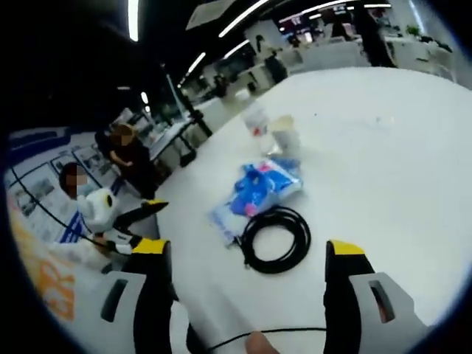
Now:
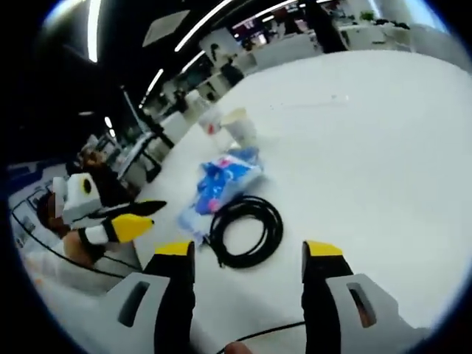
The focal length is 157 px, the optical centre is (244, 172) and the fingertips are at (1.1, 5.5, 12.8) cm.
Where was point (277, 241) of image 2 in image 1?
[304, 253]
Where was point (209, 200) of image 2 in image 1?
[246, 203]
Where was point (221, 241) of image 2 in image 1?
[251, 244]
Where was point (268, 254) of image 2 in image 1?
[294, 264]
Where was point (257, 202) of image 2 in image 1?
[292, 215]
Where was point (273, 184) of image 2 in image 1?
[309, 199]
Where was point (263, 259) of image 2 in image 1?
[289, 268]
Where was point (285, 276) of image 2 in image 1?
[309, 284]
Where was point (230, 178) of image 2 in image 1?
[272, 188]
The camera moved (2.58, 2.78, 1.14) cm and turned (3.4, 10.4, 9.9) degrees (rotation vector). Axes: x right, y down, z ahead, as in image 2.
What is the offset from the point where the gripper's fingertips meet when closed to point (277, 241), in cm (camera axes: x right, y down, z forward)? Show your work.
Same point in image 1: (304, 253)
Lens distortion: too large to triangulate
Estimated depth ≈ 17.9 cm
Right of the camera ≈ 4.2 cm
Down from the camera ≈ 8.6 cm
Offset = (right, down, depth) - fingertips = (4.2, 8.6, 17.9) - (1.1, 5.5, 12.8) = (3.1, 3.1, 5.1) cm
Is that point where the fingertips would close? no
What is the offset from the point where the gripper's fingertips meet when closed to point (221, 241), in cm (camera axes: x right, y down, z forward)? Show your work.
Same point in image 1: (251, 244)
Lens distortion: too large to triangulate
Estimated depth ≈ 21.8 cm
Right of the camera ≈ -3.4 cm
Down from the camera ≈ 10.4 cm
Offset = (right, down, depth) - fingertips = (-3.4, 10.4, 21.8) - (1.1, 5.5, 12.8) = (-4.5, 4.9, 9.0) cm
Is that point where the fingertips would close? no
